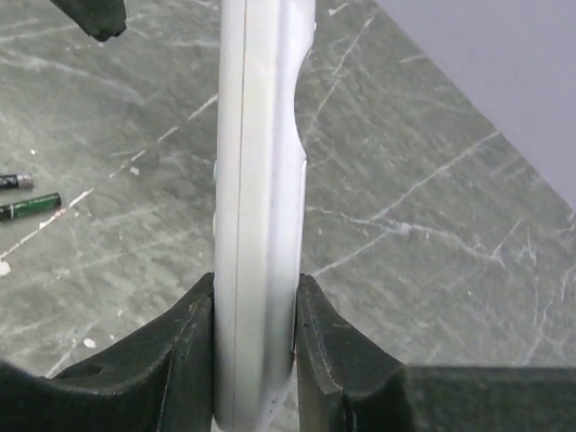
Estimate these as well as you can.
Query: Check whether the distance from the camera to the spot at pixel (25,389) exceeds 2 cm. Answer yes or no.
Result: yes
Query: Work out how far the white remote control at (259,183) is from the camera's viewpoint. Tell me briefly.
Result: 11.1 cm.
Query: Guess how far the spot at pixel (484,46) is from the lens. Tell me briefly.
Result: Roughly 62.0 cm.
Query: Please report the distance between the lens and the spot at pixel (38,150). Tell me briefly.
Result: The spot at pixel (38,150) sits about 35.5 cm away.
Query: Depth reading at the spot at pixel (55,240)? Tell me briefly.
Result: The depth is 33.4 cm.
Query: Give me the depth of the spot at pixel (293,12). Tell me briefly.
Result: The depth is 11.0 cm.
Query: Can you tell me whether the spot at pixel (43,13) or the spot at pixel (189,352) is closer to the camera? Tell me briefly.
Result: The spot at pixel (189,352) is closer to the camera.
